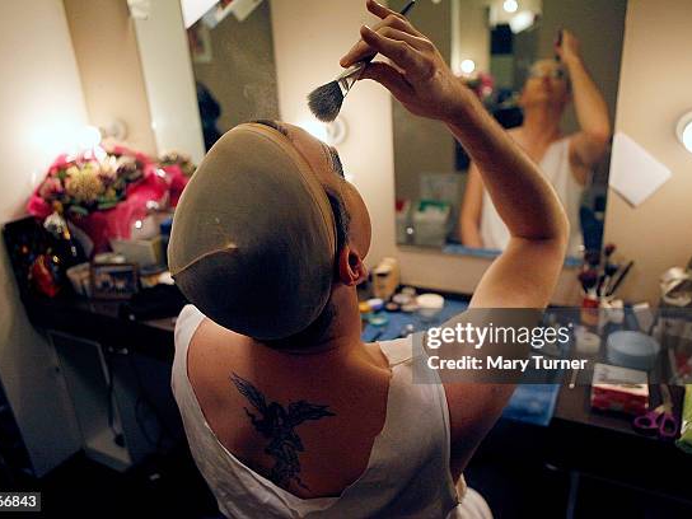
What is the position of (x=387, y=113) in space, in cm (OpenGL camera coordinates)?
(14, 51, -183)

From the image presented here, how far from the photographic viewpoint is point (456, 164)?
1.76 metres

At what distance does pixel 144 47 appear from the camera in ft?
7.12

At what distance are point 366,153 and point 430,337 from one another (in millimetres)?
1251

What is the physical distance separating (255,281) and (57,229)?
189cm

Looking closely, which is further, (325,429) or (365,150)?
(365,150)

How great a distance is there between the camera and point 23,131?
207cm

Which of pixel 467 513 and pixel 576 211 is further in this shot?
pixel 576 211

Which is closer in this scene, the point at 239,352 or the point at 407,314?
the point at 239,352

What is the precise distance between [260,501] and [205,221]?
1.48 ft

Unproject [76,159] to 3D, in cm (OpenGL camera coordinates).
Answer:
(-111, 41, -215)

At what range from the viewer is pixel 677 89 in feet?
4.66

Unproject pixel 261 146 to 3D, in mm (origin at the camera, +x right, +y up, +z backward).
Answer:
(-97, 129, -598)

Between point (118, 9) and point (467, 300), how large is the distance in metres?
1.84

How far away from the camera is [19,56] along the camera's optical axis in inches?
80.1

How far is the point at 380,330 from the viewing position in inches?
68.7

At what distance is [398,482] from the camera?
699mm

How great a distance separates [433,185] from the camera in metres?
1.83

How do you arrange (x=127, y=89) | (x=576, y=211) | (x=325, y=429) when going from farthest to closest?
(x=127, y=89), (x=576, y=211), (x=325, y=429)

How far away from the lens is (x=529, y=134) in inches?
63.1

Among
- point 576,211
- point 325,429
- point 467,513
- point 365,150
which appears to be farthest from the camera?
point 365,150

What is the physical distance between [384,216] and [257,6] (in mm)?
850

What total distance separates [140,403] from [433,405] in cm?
208
